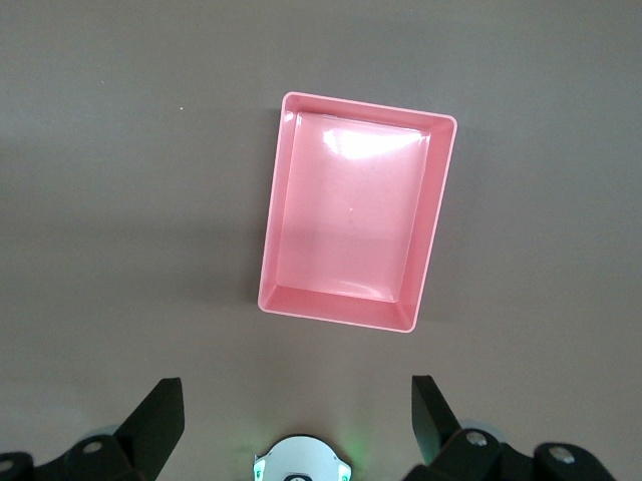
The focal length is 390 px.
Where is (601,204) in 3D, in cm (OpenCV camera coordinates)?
(46.1, -6.2, 63.7)

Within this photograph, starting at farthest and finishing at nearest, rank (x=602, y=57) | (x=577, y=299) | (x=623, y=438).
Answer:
(x=623, y=438) > (x=577, y=299) > (x=602, y=57)

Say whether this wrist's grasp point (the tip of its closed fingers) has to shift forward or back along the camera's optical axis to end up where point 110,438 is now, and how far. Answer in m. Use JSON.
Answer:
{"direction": "back", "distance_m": 0.058}

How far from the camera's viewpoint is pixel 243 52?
1.996ft

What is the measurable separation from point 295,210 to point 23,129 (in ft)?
1.56

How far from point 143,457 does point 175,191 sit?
23.38 inches

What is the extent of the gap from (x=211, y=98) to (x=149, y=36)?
0.13 m

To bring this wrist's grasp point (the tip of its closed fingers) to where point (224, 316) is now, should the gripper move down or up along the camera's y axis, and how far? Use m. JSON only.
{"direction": "down", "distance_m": 0.074}

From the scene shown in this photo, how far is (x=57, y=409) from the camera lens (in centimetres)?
75.4

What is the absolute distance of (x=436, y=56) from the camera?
23.62 inches

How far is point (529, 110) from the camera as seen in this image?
0.61m

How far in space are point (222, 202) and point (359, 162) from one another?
0.24 metres

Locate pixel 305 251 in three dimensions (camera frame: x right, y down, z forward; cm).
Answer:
(-3.1, 1.5, 67.0)

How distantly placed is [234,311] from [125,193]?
0.28 metres

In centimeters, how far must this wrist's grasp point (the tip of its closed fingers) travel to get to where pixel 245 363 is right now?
59.4

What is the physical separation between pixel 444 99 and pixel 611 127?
0.27 m

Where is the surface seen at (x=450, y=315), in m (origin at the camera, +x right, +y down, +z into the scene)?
(0.226, 0.129, 0.685)

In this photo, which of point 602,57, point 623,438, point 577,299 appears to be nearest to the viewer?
point 602,57

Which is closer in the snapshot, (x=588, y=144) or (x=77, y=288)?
(x=588, y=144)

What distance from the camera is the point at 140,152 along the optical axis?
64.6 cm

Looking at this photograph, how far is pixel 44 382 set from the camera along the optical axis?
74.2cm

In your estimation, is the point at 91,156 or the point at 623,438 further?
the point at 623,438

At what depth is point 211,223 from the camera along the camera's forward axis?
66.6 cm

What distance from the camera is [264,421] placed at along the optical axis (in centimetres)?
74.2

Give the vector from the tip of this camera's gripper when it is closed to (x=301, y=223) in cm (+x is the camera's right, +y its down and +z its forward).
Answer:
(-2.6, -9.1, 49.7)

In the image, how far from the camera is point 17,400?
753 millimetres
